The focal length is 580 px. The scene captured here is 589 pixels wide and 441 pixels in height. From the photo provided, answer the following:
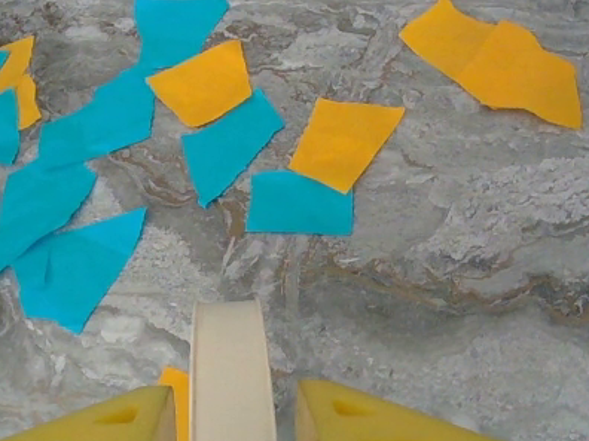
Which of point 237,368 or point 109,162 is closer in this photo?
point 237,368

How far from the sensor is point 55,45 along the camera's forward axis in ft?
1.331

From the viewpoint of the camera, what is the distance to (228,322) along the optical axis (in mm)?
102

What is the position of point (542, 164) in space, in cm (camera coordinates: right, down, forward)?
(12.4, -2.9, 30.8)

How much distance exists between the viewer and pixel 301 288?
299 mm

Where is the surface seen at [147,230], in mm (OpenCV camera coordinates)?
(-84, 6, 326)

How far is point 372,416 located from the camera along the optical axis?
78 mm

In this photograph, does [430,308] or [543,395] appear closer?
[543,395]

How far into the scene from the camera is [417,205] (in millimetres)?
309

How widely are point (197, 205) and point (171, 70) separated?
0.105 m

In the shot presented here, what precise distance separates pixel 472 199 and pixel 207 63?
18.6 cm

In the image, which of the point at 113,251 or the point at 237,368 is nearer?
the point at 237,368

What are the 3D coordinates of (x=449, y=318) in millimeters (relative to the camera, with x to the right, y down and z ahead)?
(71, 45, 282)

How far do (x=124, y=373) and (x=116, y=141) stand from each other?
146mm

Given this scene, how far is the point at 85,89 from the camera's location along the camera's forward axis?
0.381 metres

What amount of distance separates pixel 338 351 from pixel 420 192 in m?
0.093

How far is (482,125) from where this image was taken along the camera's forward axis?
0.323 metres

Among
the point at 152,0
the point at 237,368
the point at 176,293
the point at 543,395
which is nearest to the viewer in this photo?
the point at 237,368

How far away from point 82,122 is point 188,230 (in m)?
0.116

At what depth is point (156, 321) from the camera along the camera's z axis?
30.2cm

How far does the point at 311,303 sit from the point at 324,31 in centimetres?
17.8

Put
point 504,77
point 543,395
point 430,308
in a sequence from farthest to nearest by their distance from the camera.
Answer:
point 504,77 > point 430,308 > point 543,395

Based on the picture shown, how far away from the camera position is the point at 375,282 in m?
0.294
